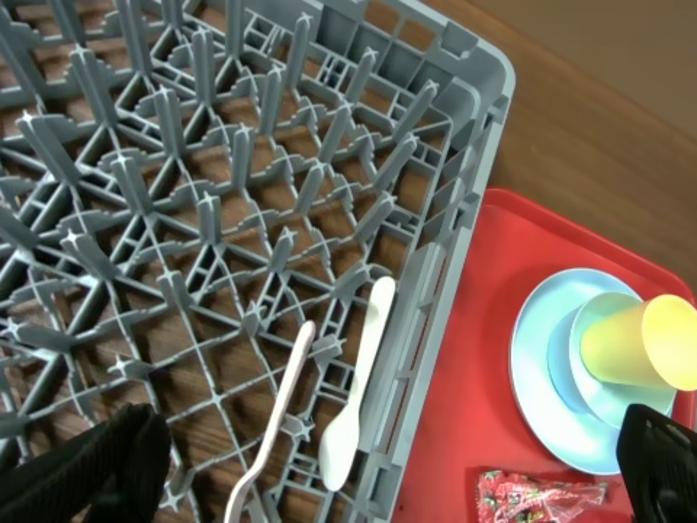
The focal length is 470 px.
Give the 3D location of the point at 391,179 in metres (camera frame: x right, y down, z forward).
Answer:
(0.037, -0.069, 0.396)

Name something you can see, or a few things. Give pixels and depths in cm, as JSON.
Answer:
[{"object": "white spoon", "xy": [362, 385], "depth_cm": 34.4}, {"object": "red snack wrapper", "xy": [532, 499], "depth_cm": 37.5}]

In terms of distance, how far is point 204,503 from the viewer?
0.33m

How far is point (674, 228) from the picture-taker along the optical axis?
50.1 centimetres

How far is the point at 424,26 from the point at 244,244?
0.24 m

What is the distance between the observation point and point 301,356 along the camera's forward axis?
0.33 metres

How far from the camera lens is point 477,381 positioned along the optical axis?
1.303 feet

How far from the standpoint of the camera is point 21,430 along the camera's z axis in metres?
0.30

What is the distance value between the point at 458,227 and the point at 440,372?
13.4 centimetres

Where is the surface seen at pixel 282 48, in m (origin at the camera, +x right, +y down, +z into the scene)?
(-0.058, -0.192, 0.431)

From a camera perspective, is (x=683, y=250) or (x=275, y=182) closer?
(x=275, y=182)

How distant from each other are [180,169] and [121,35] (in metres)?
0.12

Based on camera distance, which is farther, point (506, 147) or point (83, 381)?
point (506, 147)

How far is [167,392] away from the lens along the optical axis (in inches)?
13.46

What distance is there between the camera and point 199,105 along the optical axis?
38.8 centimetres

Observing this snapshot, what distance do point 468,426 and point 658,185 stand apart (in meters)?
0.37

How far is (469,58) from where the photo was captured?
38.2 centimetres

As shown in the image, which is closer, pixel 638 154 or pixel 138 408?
pixel 138 408
